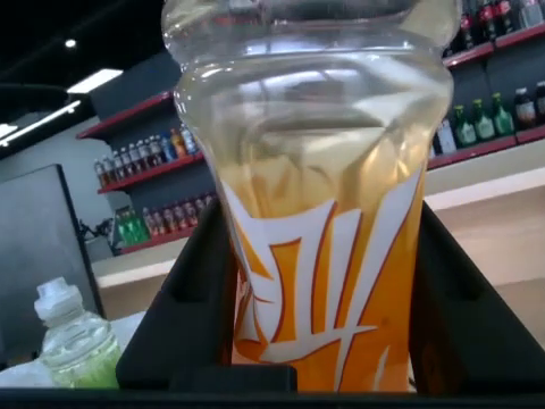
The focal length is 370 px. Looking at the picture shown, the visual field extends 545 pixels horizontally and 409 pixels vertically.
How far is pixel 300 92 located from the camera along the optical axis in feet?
0.245

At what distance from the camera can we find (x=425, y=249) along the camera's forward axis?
91 millimetres

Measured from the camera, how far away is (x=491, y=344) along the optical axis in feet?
0.221

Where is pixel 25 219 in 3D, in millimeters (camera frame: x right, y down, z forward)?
(-415, 26, 640)

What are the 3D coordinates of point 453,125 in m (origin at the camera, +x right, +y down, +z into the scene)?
(0.833, -0.364, 1.681)

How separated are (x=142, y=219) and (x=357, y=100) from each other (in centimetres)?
252.4

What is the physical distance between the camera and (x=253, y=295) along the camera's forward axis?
0.287 feet

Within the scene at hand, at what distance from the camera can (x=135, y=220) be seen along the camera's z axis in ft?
8.048

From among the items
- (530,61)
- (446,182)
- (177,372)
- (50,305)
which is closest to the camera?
(177,372)

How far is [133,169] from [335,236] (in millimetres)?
2466

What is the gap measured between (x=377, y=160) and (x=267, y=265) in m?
0.033

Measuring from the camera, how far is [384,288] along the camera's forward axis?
0.274 ft

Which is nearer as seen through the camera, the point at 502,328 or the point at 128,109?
the point at 502,328

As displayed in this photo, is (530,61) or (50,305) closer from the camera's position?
(50,305)

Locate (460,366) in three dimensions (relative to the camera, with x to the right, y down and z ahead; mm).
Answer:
(34, 29, 65)

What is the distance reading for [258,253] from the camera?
82 millimetres

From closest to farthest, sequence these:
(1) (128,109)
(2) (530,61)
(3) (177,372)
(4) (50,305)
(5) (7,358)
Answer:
(3) (177,372), (4) (50,305), (5) (7,358), (2) (530,61), (1) (128,109)

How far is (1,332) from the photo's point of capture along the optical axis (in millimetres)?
652

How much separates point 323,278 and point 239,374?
29mm

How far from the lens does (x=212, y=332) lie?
74 mm

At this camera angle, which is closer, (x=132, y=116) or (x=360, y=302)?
(x=360, y=302)

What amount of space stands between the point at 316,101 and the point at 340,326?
0.050 metres

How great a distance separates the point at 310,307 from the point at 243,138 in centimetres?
4.0
